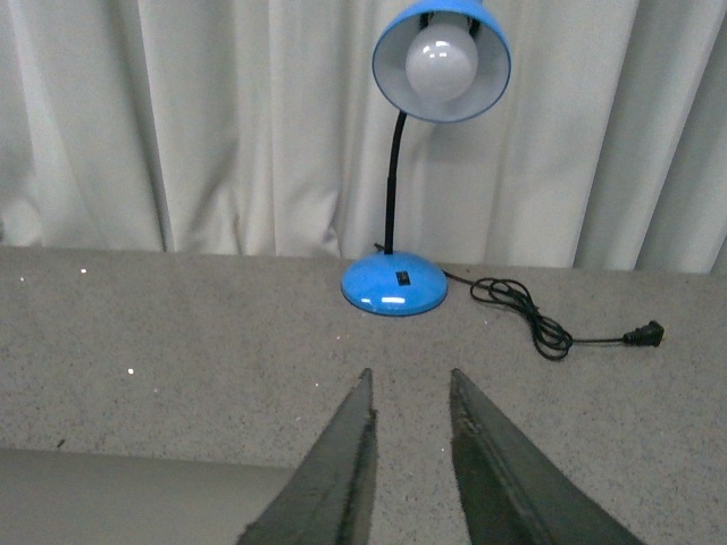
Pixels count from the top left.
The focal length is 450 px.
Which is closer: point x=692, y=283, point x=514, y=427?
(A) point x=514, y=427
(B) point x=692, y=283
(A) point x=514, y=427
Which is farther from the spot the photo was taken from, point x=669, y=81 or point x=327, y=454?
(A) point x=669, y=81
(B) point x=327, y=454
(A) point x=669, y=81
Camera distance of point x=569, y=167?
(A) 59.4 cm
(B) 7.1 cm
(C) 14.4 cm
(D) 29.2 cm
(A) 59.4 cm
